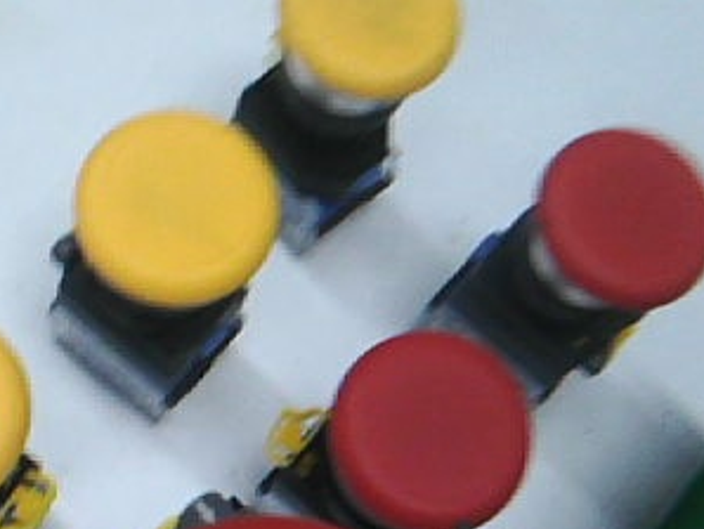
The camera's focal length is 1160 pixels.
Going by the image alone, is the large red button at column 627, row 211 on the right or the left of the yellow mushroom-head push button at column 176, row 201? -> right
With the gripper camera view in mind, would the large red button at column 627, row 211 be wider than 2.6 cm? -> yes
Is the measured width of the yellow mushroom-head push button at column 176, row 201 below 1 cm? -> no
